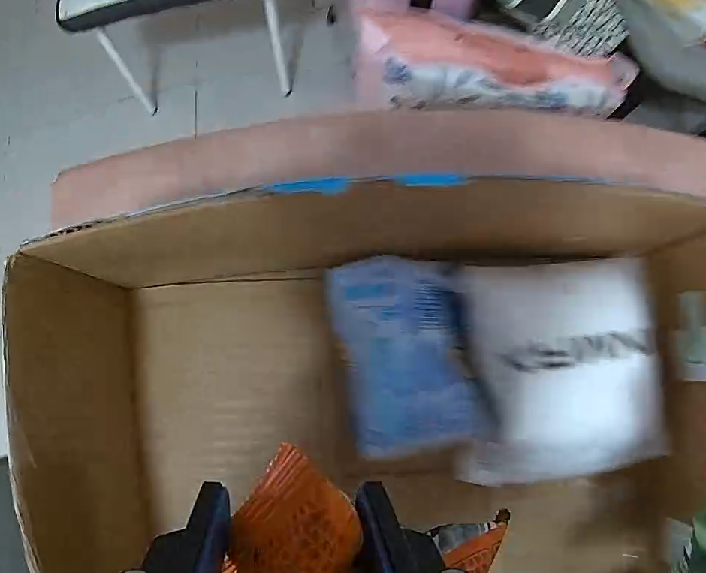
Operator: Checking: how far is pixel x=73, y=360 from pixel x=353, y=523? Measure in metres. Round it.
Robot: 0.16m
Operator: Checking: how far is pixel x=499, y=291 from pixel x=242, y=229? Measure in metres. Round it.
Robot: 0.12m
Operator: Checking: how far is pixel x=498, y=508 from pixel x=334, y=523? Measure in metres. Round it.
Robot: 0.18m
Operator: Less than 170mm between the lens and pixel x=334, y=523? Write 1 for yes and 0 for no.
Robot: 1
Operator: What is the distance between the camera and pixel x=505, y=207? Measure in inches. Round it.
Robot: 7in
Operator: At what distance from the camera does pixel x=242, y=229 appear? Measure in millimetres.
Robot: 176mm
